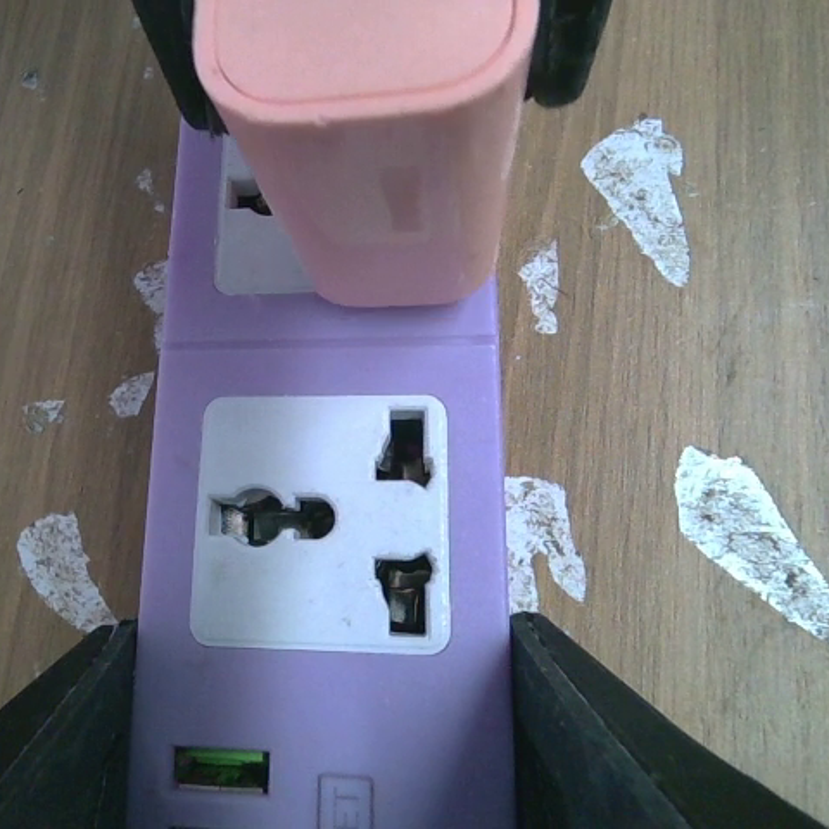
How far away is the purple power strip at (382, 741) from the hand's fingertips in centimetres?
About 1.6 centimeters
How far away is the socket at (322, 553) from the hand's fingertips in centimetres?
About 1.9 centimeters
How far away is the pink plug from the hand's fingertips in centimetres?
About 7.2 centimeters
